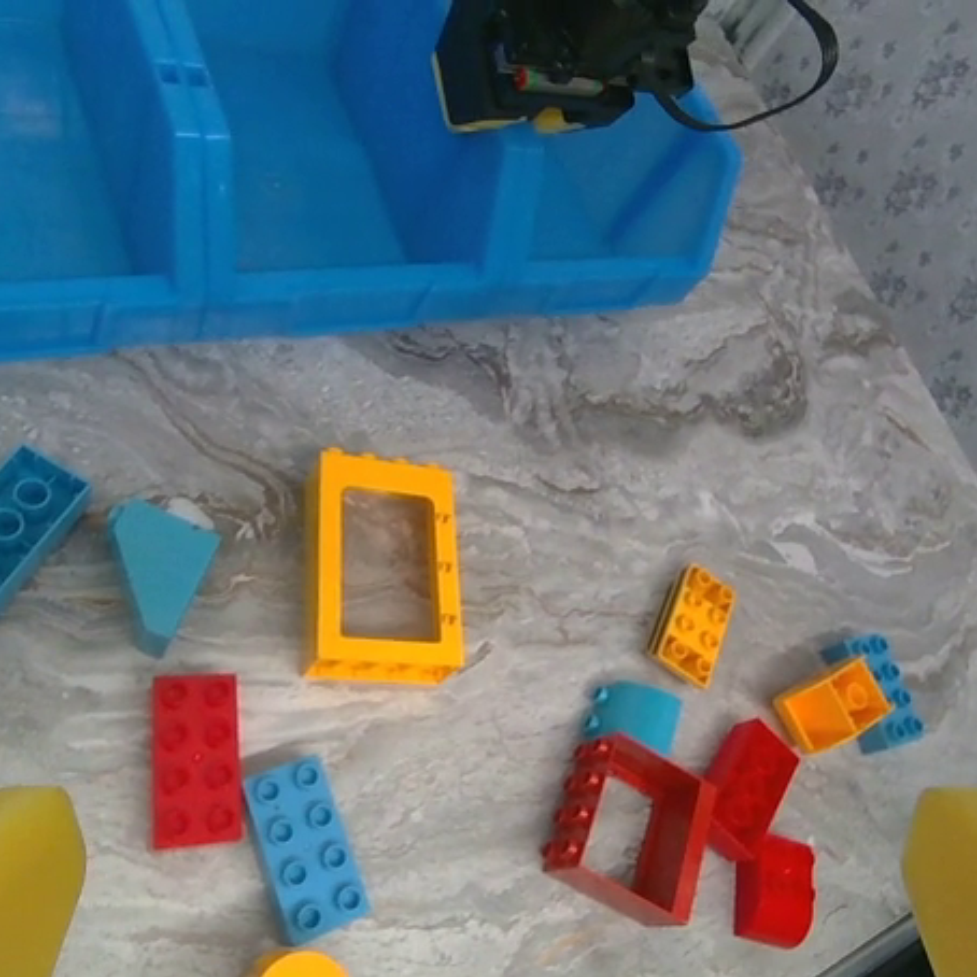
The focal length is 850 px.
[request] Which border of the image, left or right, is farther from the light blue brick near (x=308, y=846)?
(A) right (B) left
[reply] A
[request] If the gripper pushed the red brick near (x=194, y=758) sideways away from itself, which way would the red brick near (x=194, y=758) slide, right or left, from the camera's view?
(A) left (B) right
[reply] A
